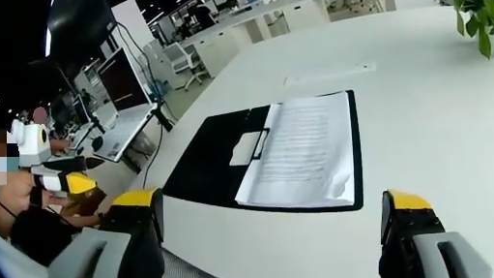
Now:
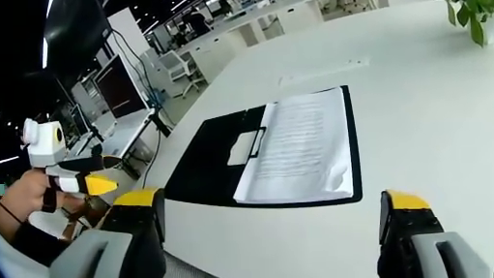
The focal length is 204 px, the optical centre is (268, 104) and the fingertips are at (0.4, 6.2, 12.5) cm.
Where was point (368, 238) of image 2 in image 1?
[368, 245]
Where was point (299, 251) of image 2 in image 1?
[299, 255]
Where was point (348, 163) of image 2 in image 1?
[351, 171]
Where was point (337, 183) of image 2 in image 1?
[339, 191]
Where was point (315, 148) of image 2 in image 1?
[318, 154]
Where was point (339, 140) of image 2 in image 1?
[343, 147]
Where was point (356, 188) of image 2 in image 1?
[357, 196]
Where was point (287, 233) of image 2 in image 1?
[288, 238]
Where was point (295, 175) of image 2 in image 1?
[298, 180]
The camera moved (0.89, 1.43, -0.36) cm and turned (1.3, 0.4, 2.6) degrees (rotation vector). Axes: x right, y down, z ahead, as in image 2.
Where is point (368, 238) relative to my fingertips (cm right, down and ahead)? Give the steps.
Same point in image 1: (368, 245)
Lens distortion: too large to triangulate
Estimated depth ≈ 20.5 cm
Right of the camera ≈ 13.4 cm
Down from the camera ≈ 17.9 cm
From the fingertips = (right, down, depth) − fingertips = (13.4, 17.9, 20.5) − (0.4, 6.2, 12.5) = (13.0, 11.7, 8.0) cm
If I closed now, would that point be between the fingertips? no
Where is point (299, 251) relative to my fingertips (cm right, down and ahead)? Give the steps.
Same point in image 1: (299, 255)
Lens distortion: too large to triangulate
Estimated depth ≈ 23.4 cm
Right of the camera ≈ 4.4 cm
Down from the camera ≈ 20.8 cm
From the fingertips = (right, down, depth) − fingertips = (4.4, 20.8, 23.4) − (0.4, 6.2, 12.5) = (4.0, 14.6, 10.9) cm
If I closed now, would that point be between the fingertips? no
